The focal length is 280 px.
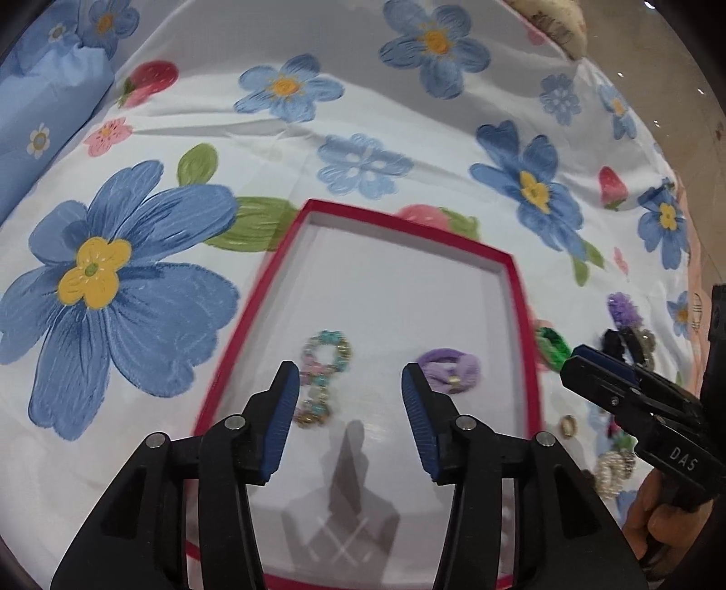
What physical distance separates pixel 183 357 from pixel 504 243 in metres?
0.332

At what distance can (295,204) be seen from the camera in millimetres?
261

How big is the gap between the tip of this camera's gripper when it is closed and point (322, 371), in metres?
0.054

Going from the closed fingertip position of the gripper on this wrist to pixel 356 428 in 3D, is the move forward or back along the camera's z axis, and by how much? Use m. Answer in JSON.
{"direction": "forward", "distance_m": 0.032}

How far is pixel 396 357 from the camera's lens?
0.197 meters

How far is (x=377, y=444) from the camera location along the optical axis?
0.158 metres

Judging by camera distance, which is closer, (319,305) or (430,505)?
(430,505)

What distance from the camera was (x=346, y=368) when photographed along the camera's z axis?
185 mm

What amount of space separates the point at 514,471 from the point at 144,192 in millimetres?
341

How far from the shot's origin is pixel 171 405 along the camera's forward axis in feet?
0.453

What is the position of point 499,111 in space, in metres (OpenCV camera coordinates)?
(0.244, -0.305, 0.335)

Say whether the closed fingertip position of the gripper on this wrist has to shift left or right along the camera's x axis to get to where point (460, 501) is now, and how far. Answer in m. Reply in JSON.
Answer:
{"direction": "right", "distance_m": 0.026}

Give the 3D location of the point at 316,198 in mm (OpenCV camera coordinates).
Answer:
(-35, -104, 278)

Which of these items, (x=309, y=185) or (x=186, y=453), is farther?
(x=309, y=185)

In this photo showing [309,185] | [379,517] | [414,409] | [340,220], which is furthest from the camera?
[309,185]

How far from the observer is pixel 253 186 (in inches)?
10.01

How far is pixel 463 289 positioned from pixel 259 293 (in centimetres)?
17.8

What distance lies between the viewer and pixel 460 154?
0.355 meters

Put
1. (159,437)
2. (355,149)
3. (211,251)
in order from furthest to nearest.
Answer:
(355,149), (211,251), (159,437)

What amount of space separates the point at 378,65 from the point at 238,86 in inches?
7.74

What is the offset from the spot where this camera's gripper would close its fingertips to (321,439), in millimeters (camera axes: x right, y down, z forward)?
(-17, 51, 24)

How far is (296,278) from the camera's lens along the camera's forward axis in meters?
0.219

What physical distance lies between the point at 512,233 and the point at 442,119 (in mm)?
209

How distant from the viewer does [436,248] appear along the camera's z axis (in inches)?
10.35

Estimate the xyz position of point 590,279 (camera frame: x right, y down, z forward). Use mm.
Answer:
(369, -29, 311)

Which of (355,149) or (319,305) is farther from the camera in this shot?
(355,149)

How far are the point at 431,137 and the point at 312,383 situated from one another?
36.5 cm
